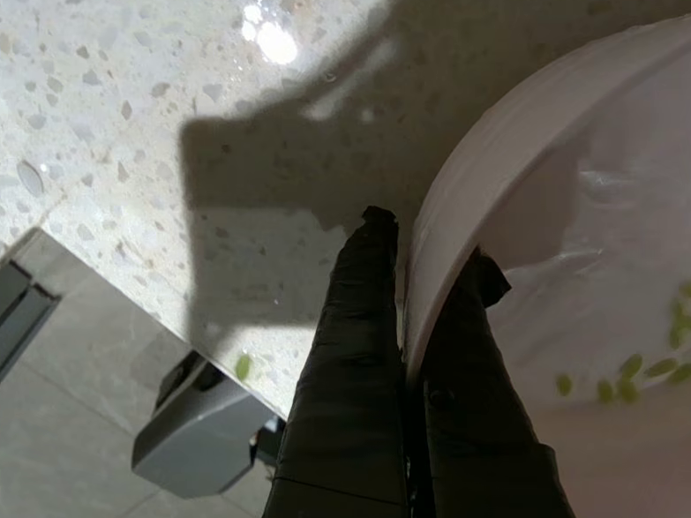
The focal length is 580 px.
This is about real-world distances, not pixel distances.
The spot at x=200, y=71 and the spot at x=113, y=190 are 3 centimetres apart.
The spot at x=86, y=451 and the spot at x=305, y=296 are 123 centimetres apart.
The spot at x=212, y=246 and the spot at x=331, y=176 are 3 centimetres apart.
The camera is separated from the spot at x=113, y=190 by 13 centimetres.
The camera's distance to the spot at x=105, y=514 comes out to 129 centimetres.
Ranking the spot at x=331, y=176 and the spot at x=86, y=451 by depth, the farther comes out as the spot at x=86, y=451.
Looking through the camera, the spot at x=200, y=71 is about 12 centimetres away.
The depth of the spot at x=305, y=296 is 15 centimetres.
